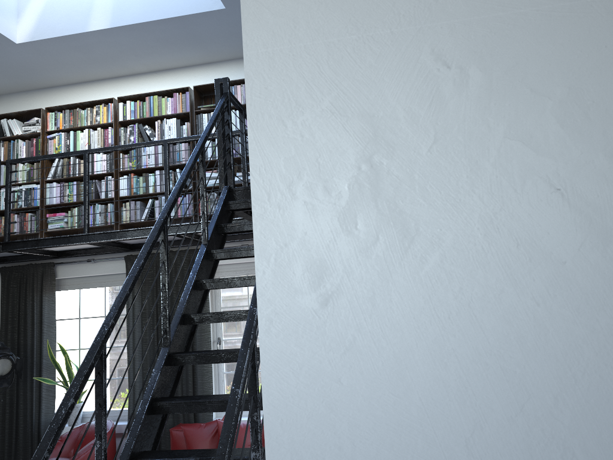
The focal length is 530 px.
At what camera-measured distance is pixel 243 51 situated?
98cm

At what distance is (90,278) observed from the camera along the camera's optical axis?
6113 mm

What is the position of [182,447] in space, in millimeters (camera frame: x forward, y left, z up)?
(5057, 1179, -2272)

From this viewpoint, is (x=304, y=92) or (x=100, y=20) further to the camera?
(x=100, y=20)

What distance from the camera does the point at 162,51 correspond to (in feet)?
19.0

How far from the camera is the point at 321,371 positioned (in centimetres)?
86

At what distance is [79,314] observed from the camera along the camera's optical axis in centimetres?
606

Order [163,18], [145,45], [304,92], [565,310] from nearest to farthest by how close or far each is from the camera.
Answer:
[565,310], [304,92], [163,18], [145,45]

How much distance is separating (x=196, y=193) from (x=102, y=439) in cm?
401

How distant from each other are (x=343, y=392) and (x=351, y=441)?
0.07 meters

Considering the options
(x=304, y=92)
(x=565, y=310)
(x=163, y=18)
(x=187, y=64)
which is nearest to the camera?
(x=565, y=310)

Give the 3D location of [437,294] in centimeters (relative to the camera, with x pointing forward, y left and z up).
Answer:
(85, -21, -14)

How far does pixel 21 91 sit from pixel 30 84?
290 millimetres

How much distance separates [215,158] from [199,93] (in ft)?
2.81

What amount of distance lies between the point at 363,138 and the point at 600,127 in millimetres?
378

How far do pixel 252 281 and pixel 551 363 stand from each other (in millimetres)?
2115

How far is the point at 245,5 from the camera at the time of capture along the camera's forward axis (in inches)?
39.1

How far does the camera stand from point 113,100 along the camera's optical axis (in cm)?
596

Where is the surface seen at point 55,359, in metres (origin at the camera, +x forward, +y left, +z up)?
(5.86, 2.77, -1.66)

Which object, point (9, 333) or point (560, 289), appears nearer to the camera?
point (560, 289)

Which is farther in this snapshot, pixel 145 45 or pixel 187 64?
pixel 187 64

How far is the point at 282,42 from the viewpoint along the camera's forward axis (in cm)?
97

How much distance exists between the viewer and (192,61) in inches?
239
